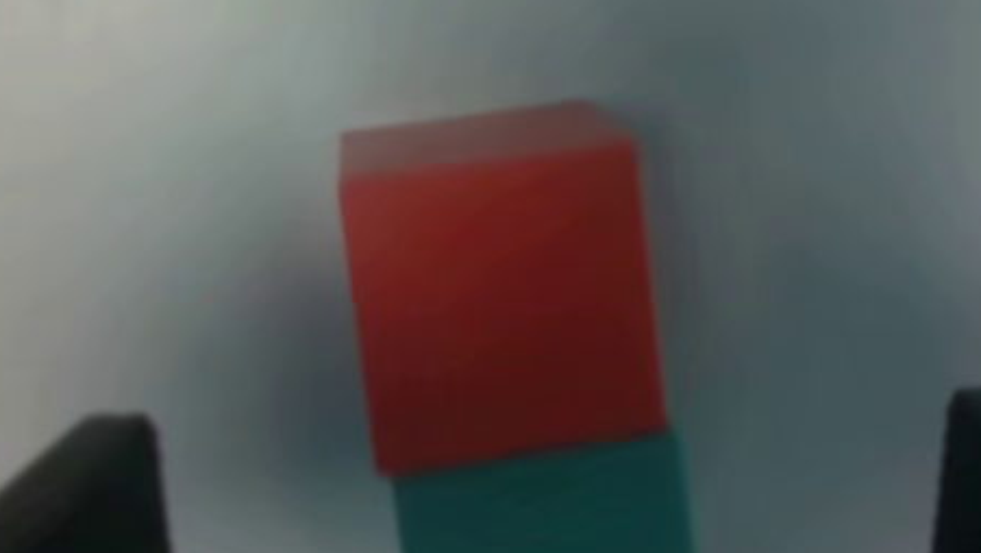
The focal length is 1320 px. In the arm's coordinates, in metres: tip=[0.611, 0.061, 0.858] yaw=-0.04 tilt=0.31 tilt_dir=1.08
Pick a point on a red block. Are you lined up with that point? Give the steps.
Red block: at (497, 281)
Going straight down, the gripper lands at: (436, 296)
Offset right in the picture ≈ 0.008 m
Offset up in the picture ≈ 0.002 m
Picture right, in the arm's axes = (cos(yaw), sin(yaw)) = (cos(-0.04), sin(-0.04)) = (0.999, -0.040)
Picture up, in the arm's axes = (-sin(yaw), cos(yaw)) = (0.040, 0.999)
Move = offset right × picture right + offset up × picture up = 0.008 × (0.999, -0.040) + 0.002 × (0.040, 0.999) = (0.008, 0.002) m
Goal = tip + move = (0.611, 0.061) + (0.008, 0.002) = (0.619, 0.063) m
Length of the move = √(0.008² + 0.002²) = 0.008 m
Lined up (within 0.02 m)? 0.008 < 0.02, so yes
